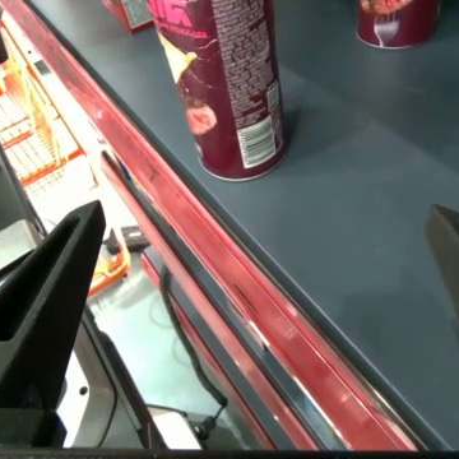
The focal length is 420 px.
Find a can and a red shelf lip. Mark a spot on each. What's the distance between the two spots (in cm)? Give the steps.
Can: pixel (216, 32), depth ≈ 22.1 cm
Red shelf lip: pixel (355, 412), depth ≈ 21.4 cm
Difference across the image ≈ 21.1 cm
Depth difference = 22.1 - 21.4 = 0.7 cm
Distance = √(difference across the image² + depth difference²) = √(21.1² + 0.7²) = 21.1 cm
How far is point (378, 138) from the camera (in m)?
0.300
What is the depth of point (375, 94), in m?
0.328
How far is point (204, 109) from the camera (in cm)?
26.4
